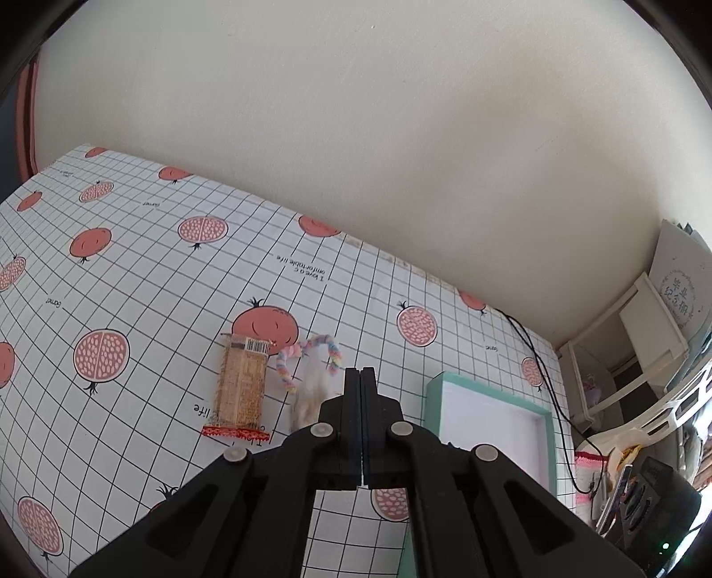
The camera is separated from point (x=491, y=420) by 31 cm.
In camera coordinates, point (x=439, y=296) has a depth of 43 cm.
The Euclidean distance from the teal-rimmed white tray at (x=433, y=391) to point (x=319, y=353) measures 14 cm.
Comparing point (x=231, y=421) with the teal-rimmed white tray at (x=433, y=391), the object at greater depth is the teal-rimmed white tray at (x=433, y=391).
The estimated depth of point (x=363, y=276) from the camera is 39 cm.
Point (x=491, y=250) sits deeper in the scene than point (x=310, y=141), by 7 cm.
The vector from point (x=363, y=276) to point (x=491, y=250) has a length of 26 cm.
The distance from the camera to point (x=319, y=353) is 28 cm.
